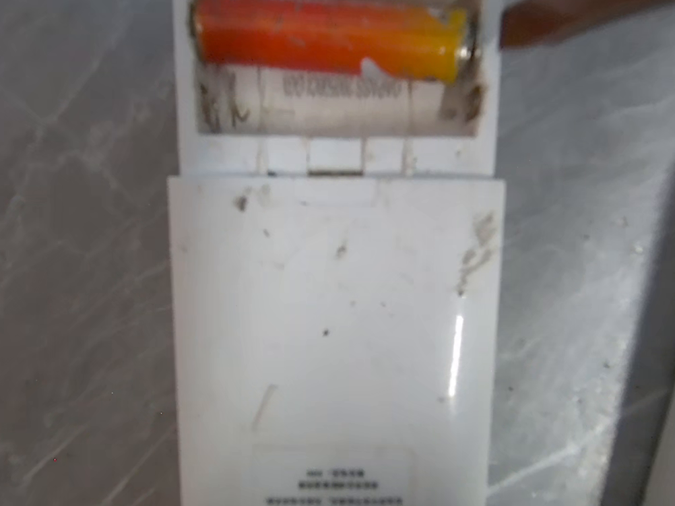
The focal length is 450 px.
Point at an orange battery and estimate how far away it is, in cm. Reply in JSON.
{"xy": [252, 27], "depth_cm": 7.2}
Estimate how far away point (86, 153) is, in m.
0.10
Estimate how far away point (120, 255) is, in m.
0.10
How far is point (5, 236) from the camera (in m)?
0.10
